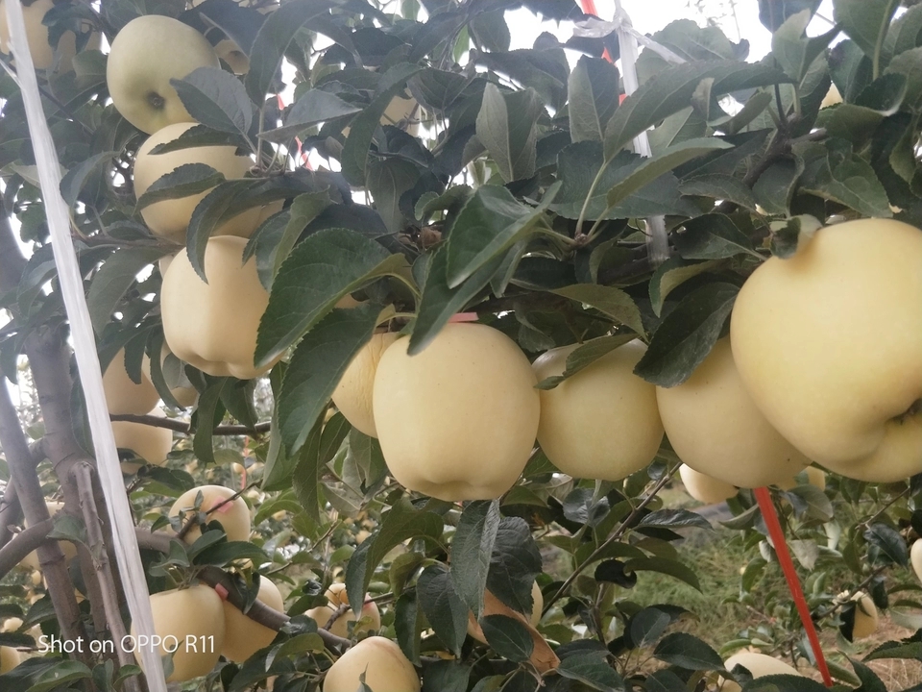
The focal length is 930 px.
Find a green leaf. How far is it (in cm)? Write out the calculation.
Pixel: (680, 95)
Edges: (605, 128), (778, 70)
Size in pixels = sqrt((778 - 605)^2 + (128 - 70)^2) = 182 px
True size ≈ 7.8 cm
Distance = focal length * true size / size in pixels = 930 * 7.8 / 182 = 39.9 cm
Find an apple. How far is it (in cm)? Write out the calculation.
Pixel: (456, 413)
Edges: (450, 500), (464, 323)
Size in pixels = sqrt((464 - 450)^2 + (500 - 323)^2) = 178 px
True size ≈ 8.3 cm
Distance = focal length * true size / size in pixels = 930 * 8.3 / 178 = 43.4 cm
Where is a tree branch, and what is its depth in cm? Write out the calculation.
Pixel: (188, 427)
Edges: (111, 417), (267, 431)
Size in pixels = sqrt((267 - 111)^2 + (431 - 417)^2) = 157 px
True size ≈ 13.0 cm
Distance = focal length * true size / size in pixels = 930 * 13.0 / 157 = 77.0 cm
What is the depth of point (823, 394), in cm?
37.6
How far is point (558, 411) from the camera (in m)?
0.47
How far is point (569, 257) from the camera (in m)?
0.45
